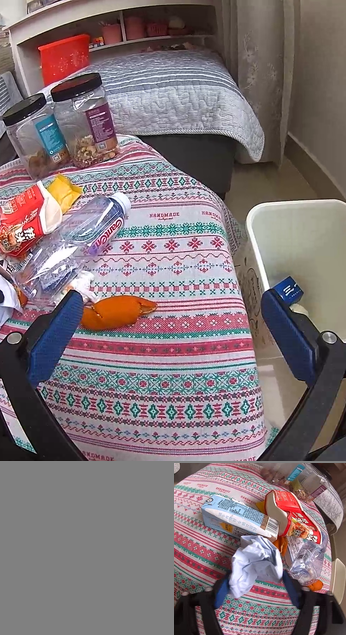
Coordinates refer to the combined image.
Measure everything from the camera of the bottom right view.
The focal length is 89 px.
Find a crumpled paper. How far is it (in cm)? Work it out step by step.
Position in the image: (254, 560)
Edges: (231, 567), (282, 566)
Apparent size = √((282 - 231)² + (567 - 566)²) = 51 px
Actual size ≈ 6.0 cm
Distance = focal length × actual size / apparent size = 89 × 6.0 / 51 = 10.5 cm
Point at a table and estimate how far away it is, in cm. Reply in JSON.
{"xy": [187, 543], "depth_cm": 12.3}
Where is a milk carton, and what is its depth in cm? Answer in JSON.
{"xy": [236, 517], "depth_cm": 10.8}
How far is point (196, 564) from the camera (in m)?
0.12
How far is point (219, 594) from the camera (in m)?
0.07
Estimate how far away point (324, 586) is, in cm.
21.0
